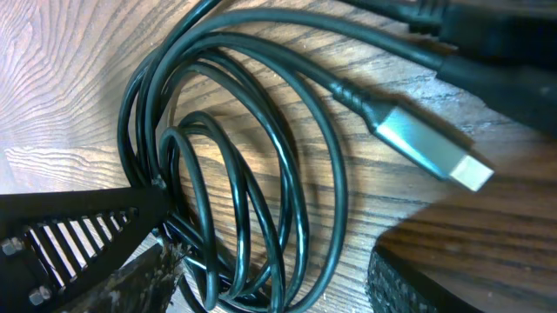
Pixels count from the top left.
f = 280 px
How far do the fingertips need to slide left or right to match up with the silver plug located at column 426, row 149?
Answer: 39 millimetres to the right.
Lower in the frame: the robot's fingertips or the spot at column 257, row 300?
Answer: The spot at column 257, row 300.
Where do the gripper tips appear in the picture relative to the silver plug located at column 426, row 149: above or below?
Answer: Below.
